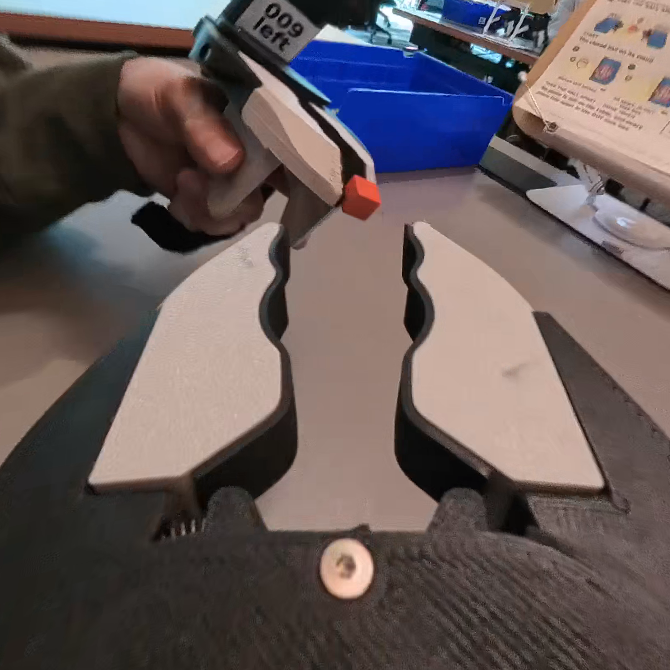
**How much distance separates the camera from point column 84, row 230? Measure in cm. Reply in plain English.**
Looking through the camera, point column 84, row 230 is about 33.5 cm away.

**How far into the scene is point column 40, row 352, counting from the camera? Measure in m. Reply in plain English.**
The depth of point column 40, row 352 is 0.257 m.

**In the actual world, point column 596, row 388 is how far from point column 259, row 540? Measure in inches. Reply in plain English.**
The real-world distance between point column 596, row 388 and point column 259, row 540 is approximately 2.3 in.

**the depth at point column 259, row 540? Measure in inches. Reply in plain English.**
In camera coordinates, point column 259, row 540 has a depth of 2.3 in.

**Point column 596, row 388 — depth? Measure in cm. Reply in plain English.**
From the viewpoint of this photo, point column 596, row 388 is 7.8 cm away.

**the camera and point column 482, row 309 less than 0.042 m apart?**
nope

